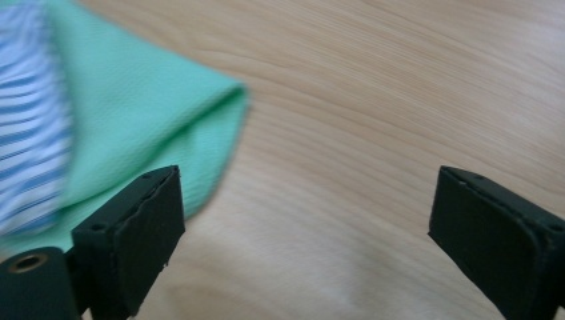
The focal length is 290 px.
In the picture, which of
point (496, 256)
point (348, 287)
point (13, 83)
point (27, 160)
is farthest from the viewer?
point (13, 83)

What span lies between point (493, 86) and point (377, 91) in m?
0.070

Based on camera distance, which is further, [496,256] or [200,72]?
[200,72]

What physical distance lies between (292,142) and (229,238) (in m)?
0.056

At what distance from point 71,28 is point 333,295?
206 millimetres

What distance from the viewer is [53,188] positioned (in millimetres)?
128

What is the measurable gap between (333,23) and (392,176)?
0.380 ft

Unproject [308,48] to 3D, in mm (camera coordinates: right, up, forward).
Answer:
(17, 70, 182)

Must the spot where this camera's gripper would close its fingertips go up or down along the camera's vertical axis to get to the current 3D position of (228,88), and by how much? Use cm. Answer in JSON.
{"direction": "up", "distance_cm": 4.5}

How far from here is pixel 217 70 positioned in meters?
0.172

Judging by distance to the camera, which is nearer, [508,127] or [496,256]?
[496,256]

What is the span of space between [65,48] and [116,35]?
0.098ft

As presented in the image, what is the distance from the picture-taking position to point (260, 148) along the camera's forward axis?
0.478 ft

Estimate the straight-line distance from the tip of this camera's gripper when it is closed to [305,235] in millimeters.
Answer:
28

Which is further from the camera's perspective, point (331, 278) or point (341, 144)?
point (341, 144)

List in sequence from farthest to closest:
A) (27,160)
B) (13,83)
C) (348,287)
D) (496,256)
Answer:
1. (13,83)
2. (27,160)
3. (348,287)
4. (496,256)

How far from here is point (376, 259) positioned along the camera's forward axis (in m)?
0.119

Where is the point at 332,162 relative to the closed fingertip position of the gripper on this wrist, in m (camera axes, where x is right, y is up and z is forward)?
(0.016, 0.005, 0.030)

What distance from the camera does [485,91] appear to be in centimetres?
16.7

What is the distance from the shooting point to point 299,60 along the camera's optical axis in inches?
6.96

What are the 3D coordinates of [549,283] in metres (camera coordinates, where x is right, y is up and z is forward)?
(0.053, -0.024, 0.057)

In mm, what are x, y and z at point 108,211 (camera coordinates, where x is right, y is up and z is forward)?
(-39, -12, 64)

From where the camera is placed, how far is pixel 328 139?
0.149 metres

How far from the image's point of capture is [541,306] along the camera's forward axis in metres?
0.059

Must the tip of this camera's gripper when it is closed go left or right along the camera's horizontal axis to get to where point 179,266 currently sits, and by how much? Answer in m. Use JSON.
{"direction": "left", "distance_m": 0.051}

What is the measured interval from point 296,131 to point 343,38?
0.081 meters

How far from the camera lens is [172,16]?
196 millimetres
